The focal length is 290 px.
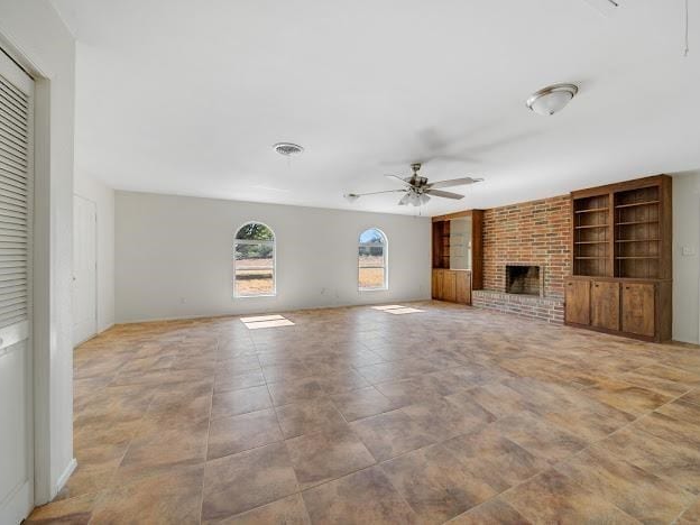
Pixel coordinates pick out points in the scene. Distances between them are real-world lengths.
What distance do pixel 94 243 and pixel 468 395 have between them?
578 cm

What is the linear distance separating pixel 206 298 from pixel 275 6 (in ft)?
18.7

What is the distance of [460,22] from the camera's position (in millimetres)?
1517

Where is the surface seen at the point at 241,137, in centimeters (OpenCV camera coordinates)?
(-112, -129, 297)

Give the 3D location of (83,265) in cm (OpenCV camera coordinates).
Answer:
(-401, 4, 431)

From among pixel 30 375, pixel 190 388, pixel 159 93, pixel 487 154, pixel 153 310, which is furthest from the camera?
pixel 153 310

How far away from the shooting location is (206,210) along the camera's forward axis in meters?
6.01

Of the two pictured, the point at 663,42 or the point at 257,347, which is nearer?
the point at 663,42

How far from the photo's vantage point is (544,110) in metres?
2.16

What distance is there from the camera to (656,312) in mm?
4188

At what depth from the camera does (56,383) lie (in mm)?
1487

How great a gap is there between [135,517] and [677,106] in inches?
177

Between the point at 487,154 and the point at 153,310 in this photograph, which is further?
the point at 153,310

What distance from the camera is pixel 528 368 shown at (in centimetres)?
320

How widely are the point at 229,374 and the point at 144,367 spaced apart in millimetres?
1044

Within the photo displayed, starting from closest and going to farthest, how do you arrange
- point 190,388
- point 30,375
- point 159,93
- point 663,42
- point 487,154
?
point 30,375
point 663,42
point 159,93
point 190,388
point 487,154

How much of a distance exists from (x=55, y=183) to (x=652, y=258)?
22.7ft

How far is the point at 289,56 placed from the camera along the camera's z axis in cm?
178

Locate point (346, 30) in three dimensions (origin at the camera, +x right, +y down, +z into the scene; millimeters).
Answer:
(-22, -1276, 1580)

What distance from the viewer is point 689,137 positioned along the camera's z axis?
293 cm

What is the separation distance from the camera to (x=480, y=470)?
65.3 inches

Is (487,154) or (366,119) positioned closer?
(366,119)

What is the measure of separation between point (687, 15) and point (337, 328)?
4.78 meters
